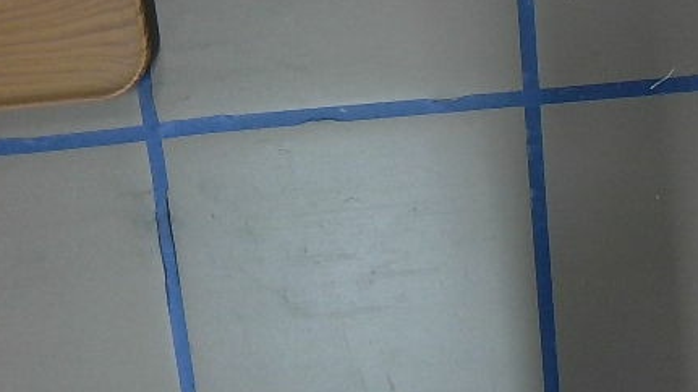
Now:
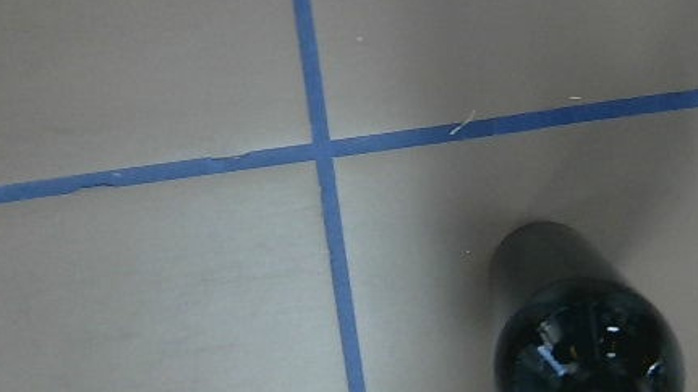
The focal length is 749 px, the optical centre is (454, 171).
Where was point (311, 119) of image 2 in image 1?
[523, 68]
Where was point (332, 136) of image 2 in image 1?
[542, 85]
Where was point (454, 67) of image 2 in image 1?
[658, 27]
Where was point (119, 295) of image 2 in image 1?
[337, 219]
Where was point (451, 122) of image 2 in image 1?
[651, 77]
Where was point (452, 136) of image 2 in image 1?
[651, 91]
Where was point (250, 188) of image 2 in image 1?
[463, 129]
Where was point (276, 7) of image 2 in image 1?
out of view
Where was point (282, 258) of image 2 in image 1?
[487, 193]
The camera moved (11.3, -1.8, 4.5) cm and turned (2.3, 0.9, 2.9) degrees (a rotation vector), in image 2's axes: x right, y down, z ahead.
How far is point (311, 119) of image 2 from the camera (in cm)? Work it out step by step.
In image 1: (523, 68)
Lens distortion: small
With the camera's turn undone = (523, 68) rotated by (-2.3, -0.9, -2.9) degrees = (506, 96)
Parallax in x = 506 - 311 = 195 px
Pixels from centre = 506 - 454 = 52 px
Depth = (focal length * move right - pixels from centre * move ahead) / parallax = (749 * 11.3 - 52 * 4.5) / 195 = (8463.7 - 234) / 195 = 8229.7 / 195 = 42.2 cm
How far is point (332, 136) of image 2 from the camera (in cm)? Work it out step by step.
In image 1: (542, 85)
Lens distortion: small
With the camera's turn undone = (542, 85) rotated by (-2.3, -0.9, -2.9) degrees = (526, 111)
Parallax in x = 526 - 332 = 194 px
Pixels from centre = 526 - 454 = 72 px
Depth = (focal length * move right - pixels from centre * move ahead) / parallax = (749 * 11.3 - 72 * 4.5) / 194 = (8463.7 - 324) / 194 = 8139.7 / 194 = 42.0 cm
